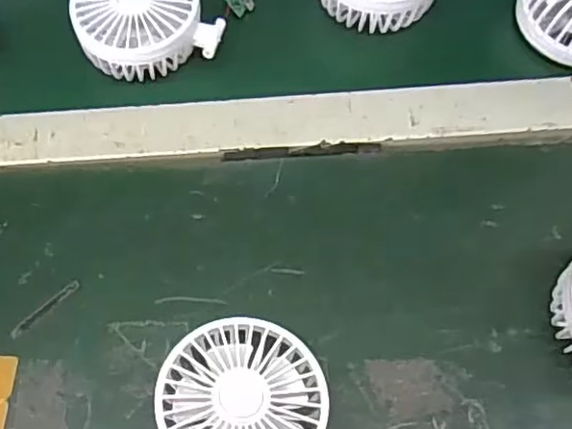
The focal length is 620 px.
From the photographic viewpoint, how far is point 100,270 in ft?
1.253

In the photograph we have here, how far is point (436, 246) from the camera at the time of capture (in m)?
0.408

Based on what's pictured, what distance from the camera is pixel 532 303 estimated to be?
390mm

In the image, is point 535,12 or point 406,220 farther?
point 535,12

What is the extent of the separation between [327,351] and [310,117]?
0.160 meters

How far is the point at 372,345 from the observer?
375mm

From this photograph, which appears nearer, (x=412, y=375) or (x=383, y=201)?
(x=412, y=375)

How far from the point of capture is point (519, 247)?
412 millimetres

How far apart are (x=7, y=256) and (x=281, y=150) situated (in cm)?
19.4

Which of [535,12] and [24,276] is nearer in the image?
[24,276]

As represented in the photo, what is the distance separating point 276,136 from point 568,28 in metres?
0.208

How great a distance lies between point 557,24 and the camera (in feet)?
1.506

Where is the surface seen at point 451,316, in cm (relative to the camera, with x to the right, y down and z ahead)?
(9.8, 6.3, 38.8)

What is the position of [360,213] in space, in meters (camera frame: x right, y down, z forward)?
(0.046, 0.000, 0.414)

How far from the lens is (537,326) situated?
384 millimetres

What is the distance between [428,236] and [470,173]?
6.0 cm

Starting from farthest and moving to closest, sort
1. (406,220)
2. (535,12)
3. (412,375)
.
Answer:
(535,12)
(406,220)
(412,375)

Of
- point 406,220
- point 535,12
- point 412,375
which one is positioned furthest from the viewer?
point 535,12

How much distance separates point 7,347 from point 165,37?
0.746 feet

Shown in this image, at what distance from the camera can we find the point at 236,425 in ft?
0.996

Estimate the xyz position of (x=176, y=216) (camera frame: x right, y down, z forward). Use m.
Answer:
(-0.073, 0.002, 0.403)

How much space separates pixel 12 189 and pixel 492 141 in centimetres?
32.4

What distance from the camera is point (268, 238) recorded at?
40.3 centimetres
